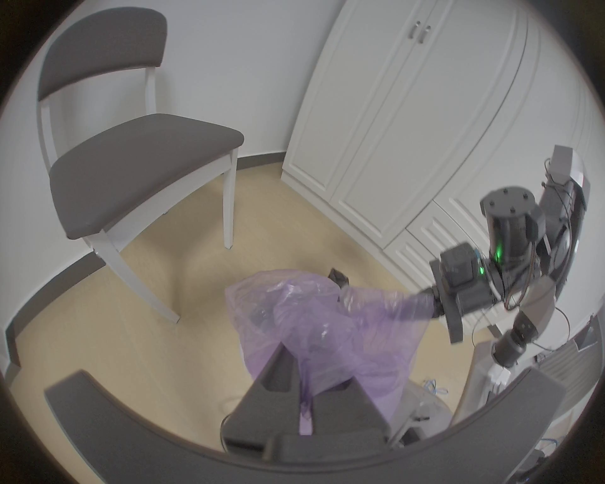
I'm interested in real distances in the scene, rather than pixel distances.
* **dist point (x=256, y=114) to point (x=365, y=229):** 912mm.
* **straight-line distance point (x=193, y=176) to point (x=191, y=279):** 391mm.
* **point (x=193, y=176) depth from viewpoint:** 261mm.
